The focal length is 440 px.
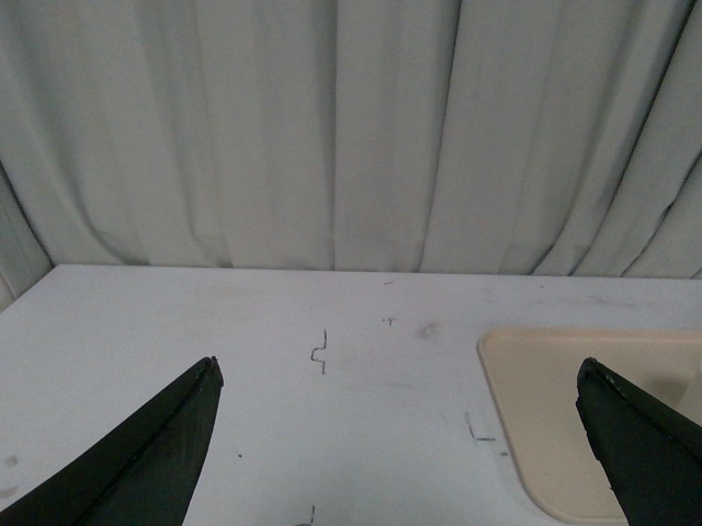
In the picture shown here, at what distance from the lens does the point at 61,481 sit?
0.064m

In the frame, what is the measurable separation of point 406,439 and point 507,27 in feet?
1.309

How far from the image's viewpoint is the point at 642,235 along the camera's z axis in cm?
56.7

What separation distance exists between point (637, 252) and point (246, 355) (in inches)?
20.82

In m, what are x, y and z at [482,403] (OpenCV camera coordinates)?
(0.125, 0.128, 0.416)

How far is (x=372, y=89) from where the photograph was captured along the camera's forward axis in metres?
0.455

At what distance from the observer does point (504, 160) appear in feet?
1.637

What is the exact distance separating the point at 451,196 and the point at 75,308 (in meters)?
0.482

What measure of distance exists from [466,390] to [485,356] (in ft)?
0.178

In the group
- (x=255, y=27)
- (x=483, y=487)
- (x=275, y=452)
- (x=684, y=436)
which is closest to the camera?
(x=684, y=436)

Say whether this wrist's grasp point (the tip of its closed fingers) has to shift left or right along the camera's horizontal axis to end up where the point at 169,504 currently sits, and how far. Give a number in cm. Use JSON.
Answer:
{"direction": "left", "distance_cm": 4.2}

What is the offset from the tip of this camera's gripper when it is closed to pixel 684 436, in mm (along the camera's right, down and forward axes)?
(48, 7, -28)

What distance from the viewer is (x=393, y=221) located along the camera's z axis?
555mm

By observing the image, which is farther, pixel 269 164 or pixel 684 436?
pixel 269 164

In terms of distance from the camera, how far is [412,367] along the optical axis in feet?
1.504

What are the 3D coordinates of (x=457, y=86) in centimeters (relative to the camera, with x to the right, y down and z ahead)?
(11.1, -18.9, 45.0)

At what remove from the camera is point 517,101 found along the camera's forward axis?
46.0cm

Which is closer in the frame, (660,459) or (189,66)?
(660,459)

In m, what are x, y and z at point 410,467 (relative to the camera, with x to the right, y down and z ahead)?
(0.049, 0.162, 0.355)

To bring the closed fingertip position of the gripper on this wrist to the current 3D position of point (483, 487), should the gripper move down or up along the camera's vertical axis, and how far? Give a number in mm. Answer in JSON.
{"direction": "down", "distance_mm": 149}

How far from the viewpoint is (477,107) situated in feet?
1.518

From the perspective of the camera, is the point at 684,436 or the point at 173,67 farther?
the point at 173,67

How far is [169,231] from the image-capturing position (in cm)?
57.3

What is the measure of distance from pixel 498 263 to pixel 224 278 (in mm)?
377

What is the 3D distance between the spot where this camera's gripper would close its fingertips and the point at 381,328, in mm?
416

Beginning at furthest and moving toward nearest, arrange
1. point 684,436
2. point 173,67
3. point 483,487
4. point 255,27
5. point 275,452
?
1. point 173,67
2. point 255,27
3. point 275,452
4. point 483,487
5. point 684,436

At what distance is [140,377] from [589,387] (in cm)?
44.1
